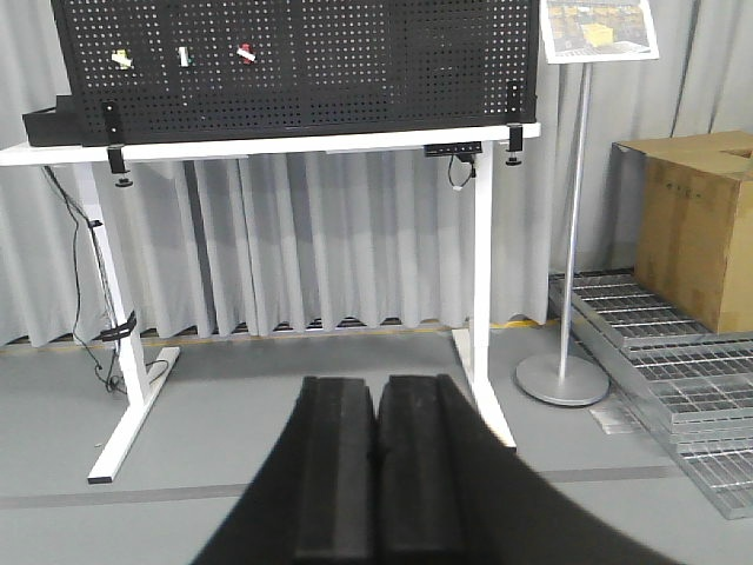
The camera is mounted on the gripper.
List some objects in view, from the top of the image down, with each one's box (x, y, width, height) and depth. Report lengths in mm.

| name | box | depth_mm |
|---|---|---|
| black pegboard | [52, 0, 487, 145] | 1227 |
| gray curtain | [0, 0, 753, 345] | 2085 |
| metal sign stand | [515, 62, 94, 344] | 1824 |
| black box | [22, 95, 60, 52] | 1285 |
| cardboard box | [619, 132, 134, 201] | 1728 |
| metal wire rack | [572, 273, 181, 246] | 1584 |

